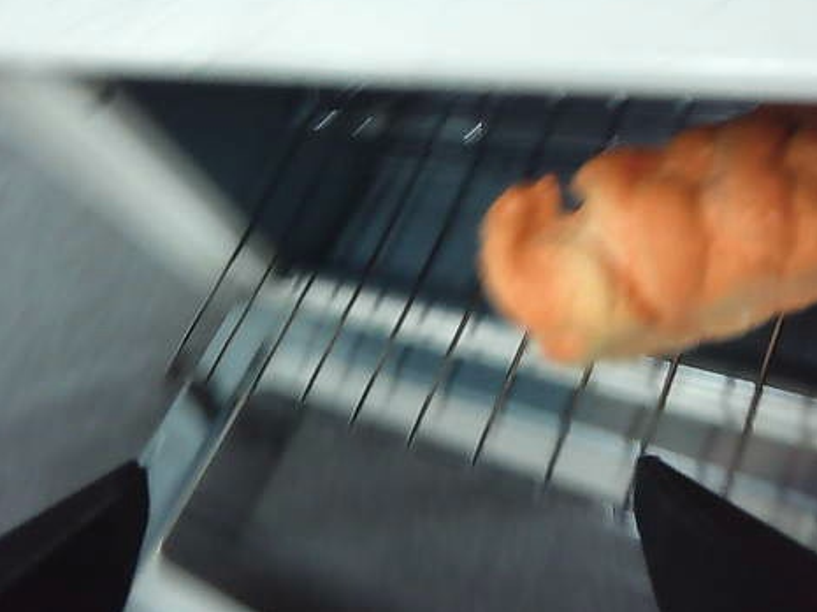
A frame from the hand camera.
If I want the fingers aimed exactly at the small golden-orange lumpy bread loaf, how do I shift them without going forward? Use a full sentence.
To point right at the small golden-orange lumpy bread loaf, I need to shift 82 mm right and 16 mm up.

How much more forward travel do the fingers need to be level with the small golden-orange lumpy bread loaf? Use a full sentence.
Looking down the gripper's axis, the fingertips are behind the small golden-orange lumpy bread loaf by 86 mm.

